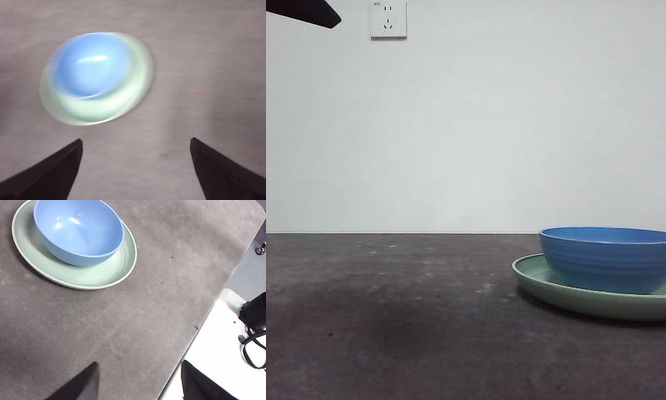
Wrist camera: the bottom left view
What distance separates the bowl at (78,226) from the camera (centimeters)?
Approximately 43.1 cm
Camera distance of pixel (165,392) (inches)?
Approximately 13.7 in
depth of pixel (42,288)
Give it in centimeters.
Approximately 35.9 cm
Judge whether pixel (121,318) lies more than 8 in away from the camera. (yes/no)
Yes
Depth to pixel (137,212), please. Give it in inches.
Approximately 21.0 in
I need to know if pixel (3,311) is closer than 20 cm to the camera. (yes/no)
No
